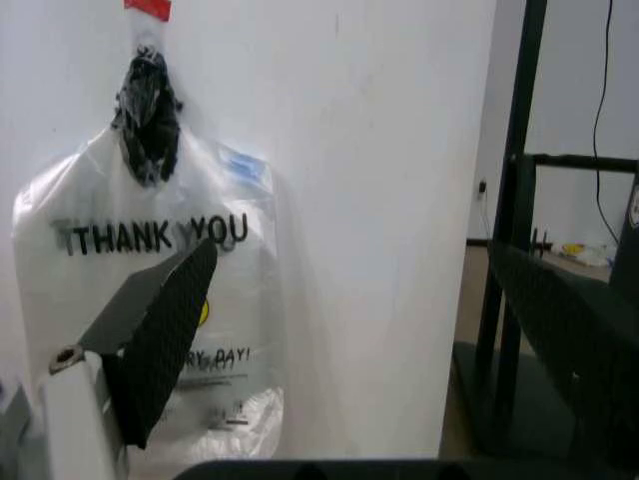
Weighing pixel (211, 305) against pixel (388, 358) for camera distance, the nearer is pixel (211, 305).
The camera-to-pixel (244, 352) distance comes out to 46.8 cm.
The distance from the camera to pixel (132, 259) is 45.1 cm.
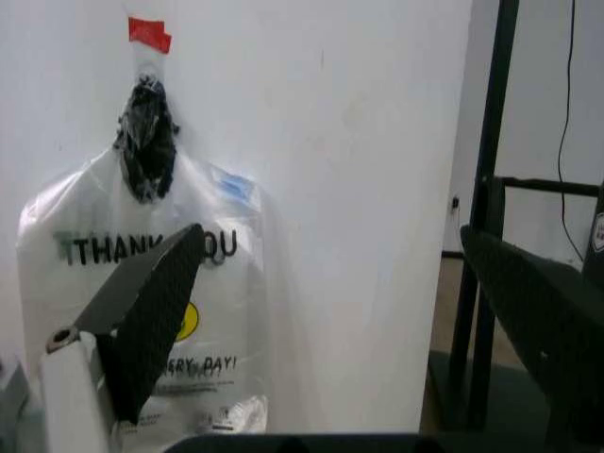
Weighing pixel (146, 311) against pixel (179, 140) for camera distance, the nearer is pixel (146, 311).
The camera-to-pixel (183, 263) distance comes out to 10.3 cm.
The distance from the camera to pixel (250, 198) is 46.9 cm.
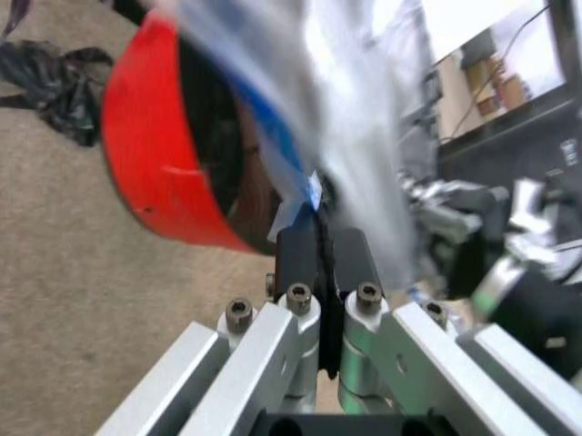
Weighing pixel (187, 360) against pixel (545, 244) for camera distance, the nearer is pixel (187, 360).
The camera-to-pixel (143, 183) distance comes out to 25.0 cm.
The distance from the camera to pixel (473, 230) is 21.8 cm.
